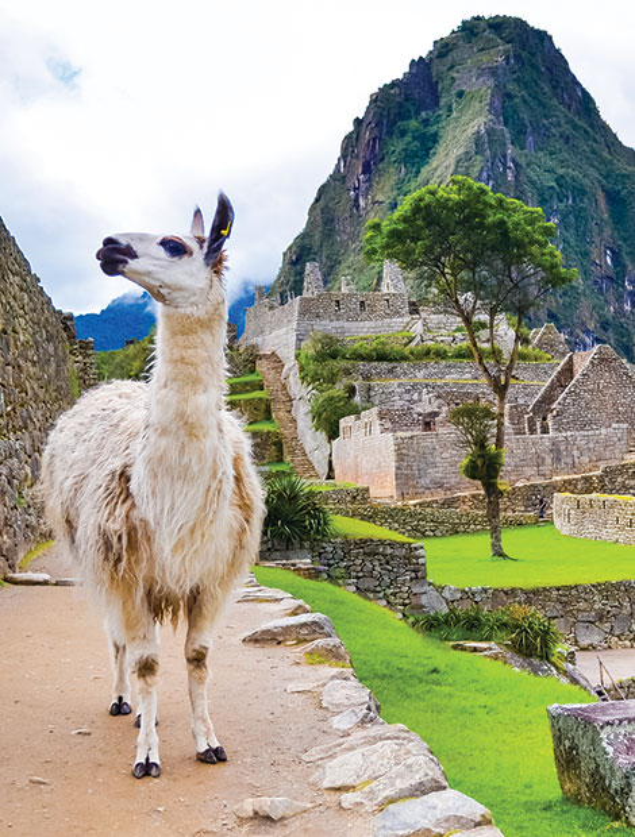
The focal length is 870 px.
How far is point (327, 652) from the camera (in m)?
5.496
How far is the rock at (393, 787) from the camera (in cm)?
317.6
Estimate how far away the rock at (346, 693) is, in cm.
451.2
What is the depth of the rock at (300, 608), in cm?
695.1
